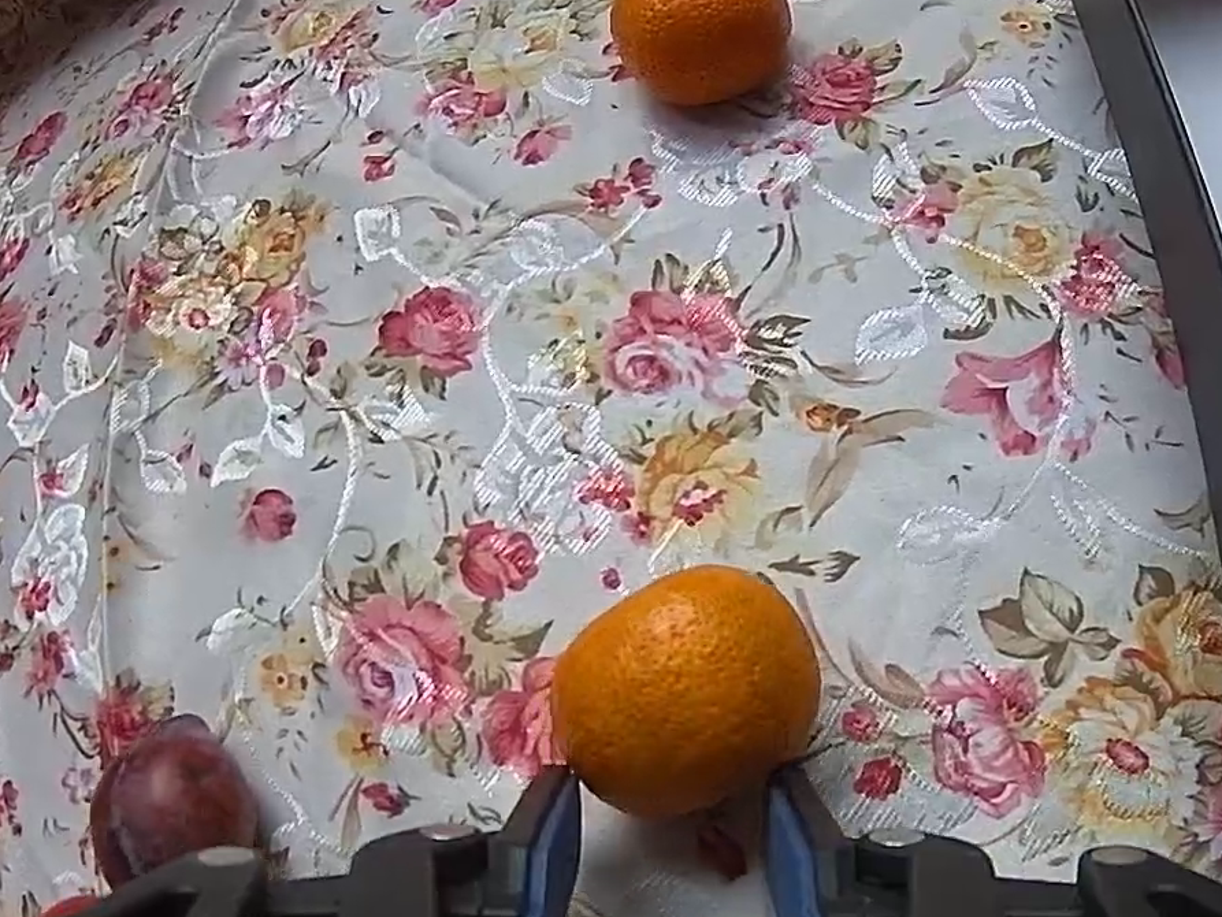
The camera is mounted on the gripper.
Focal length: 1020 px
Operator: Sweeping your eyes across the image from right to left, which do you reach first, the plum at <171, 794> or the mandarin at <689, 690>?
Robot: the mandarin
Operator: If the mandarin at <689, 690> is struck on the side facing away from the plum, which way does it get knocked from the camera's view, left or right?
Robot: left
